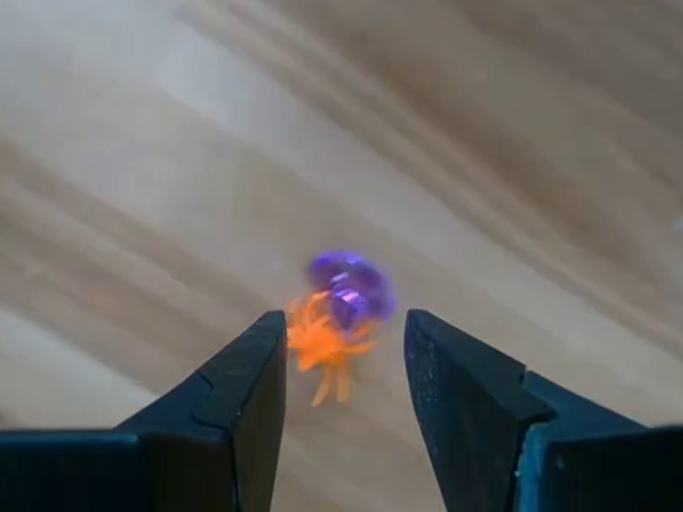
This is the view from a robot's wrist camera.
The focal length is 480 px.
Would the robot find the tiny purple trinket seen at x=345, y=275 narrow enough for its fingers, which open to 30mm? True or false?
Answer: true
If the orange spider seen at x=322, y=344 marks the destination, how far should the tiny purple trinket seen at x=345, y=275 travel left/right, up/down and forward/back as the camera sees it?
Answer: left by 6mm, down by 20mm, forward by 9mm
